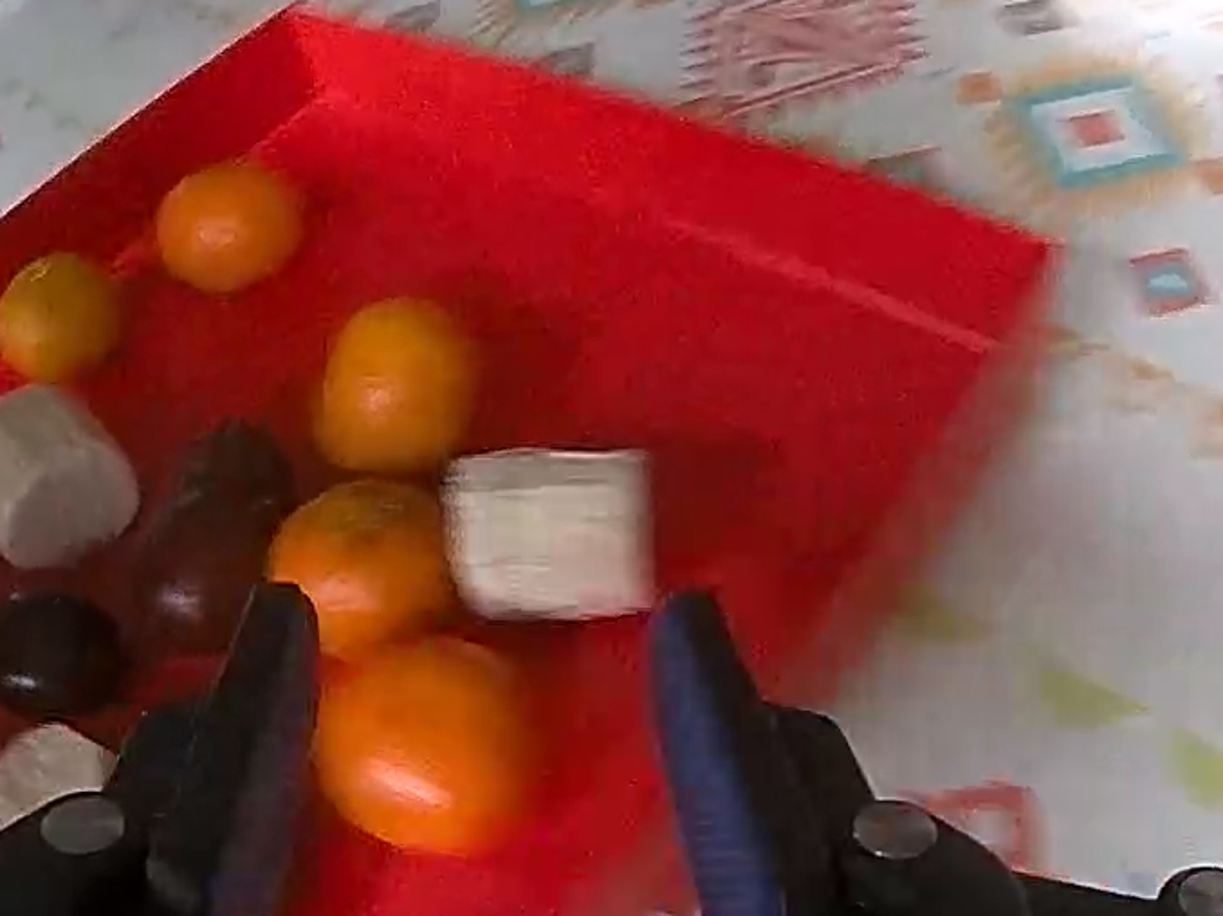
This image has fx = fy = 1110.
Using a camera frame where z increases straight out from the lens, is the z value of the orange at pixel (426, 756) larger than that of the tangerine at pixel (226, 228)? no
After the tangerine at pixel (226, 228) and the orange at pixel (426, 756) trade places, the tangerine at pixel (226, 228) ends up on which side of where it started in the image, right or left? right
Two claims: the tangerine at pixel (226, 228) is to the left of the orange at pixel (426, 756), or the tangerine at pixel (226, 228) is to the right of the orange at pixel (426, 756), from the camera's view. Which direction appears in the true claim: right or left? left
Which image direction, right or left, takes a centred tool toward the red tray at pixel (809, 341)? right
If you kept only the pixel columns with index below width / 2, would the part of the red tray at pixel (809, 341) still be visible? no
